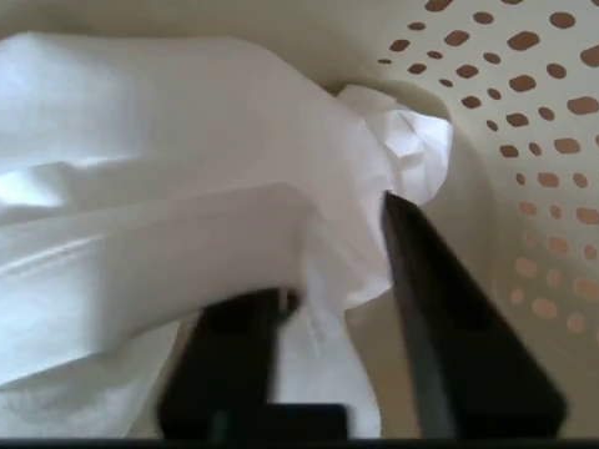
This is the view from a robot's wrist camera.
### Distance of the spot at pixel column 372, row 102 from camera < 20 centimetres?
No.

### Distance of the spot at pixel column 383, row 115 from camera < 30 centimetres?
No.

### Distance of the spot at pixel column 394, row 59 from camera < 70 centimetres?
Yes.

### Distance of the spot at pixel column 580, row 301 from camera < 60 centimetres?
Yes.

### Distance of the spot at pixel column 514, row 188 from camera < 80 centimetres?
Yes.

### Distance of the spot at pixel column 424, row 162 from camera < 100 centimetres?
Yes.

